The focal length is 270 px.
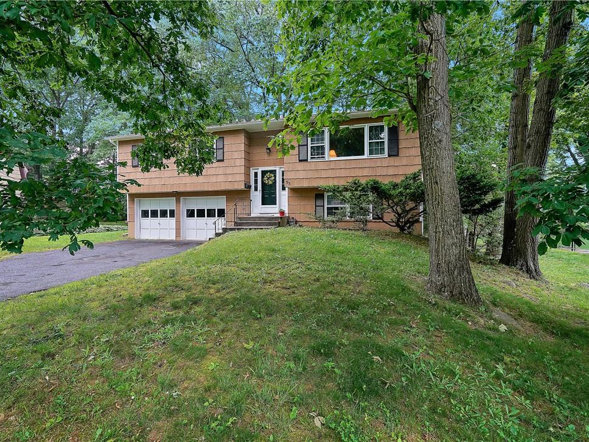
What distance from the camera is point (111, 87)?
14.2 ft

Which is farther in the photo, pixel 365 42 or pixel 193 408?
pixel 365 42

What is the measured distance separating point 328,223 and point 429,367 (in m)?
8.31

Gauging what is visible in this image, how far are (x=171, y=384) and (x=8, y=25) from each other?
3229 mm

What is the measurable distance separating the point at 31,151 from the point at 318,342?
113 inches

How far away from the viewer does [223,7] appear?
15.3m

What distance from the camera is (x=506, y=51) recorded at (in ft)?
17.1

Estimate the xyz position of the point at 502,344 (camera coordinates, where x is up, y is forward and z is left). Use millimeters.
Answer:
(-1332, 2855, -2254)

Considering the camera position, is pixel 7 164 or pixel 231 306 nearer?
pixel 7 164

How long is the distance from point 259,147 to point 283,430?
11.9 m

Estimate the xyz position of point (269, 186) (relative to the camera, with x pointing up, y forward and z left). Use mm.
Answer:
(1601, 12562, 1150)

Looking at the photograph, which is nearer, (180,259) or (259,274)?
(259,274)

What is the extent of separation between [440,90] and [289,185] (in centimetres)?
799

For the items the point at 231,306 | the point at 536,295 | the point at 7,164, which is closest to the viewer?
the point at 7,164

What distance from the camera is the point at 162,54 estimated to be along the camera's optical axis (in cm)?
450

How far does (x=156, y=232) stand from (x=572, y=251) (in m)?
20.3

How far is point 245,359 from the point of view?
98.9 inches

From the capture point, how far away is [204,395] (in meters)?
2.11

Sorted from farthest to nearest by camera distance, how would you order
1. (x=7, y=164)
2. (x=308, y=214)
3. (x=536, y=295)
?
(x=308, y=214), (x=536, y=295), (x=7, y=164)

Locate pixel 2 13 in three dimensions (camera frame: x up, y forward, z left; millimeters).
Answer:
(1531, 2038, 2159)

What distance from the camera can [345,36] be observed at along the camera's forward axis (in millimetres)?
4036

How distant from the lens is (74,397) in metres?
2.12

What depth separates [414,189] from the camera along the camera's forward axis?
24.9 ft
